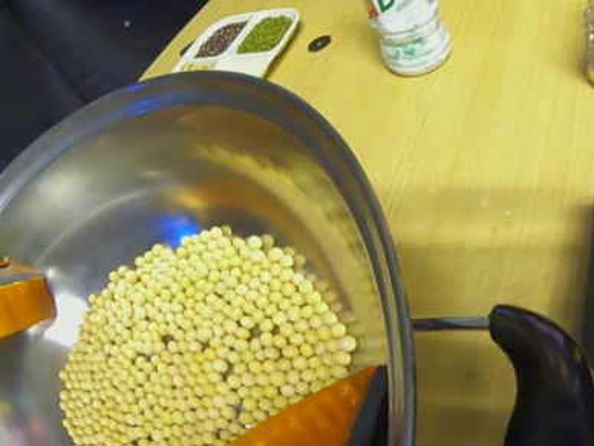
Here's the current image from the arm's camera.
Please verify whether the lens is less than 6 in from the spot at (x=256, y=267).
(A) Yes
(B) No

(B) No

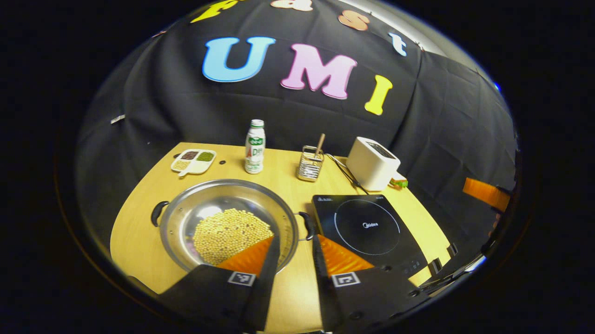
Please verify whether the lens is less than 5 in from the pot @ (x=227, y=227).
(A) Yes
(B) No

(B) No

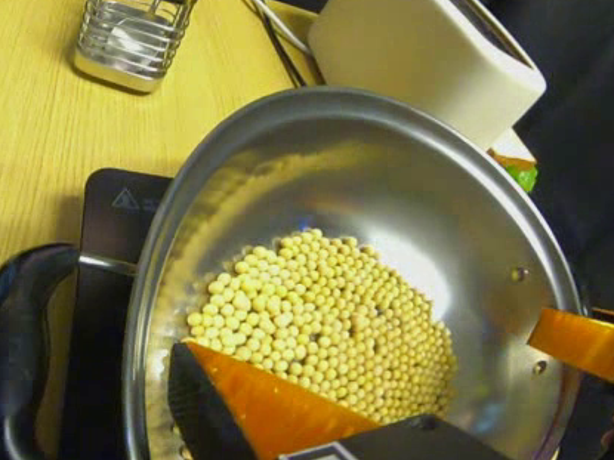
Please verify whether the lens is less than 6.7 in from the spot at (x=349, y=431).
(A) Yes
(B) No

(A) Yes

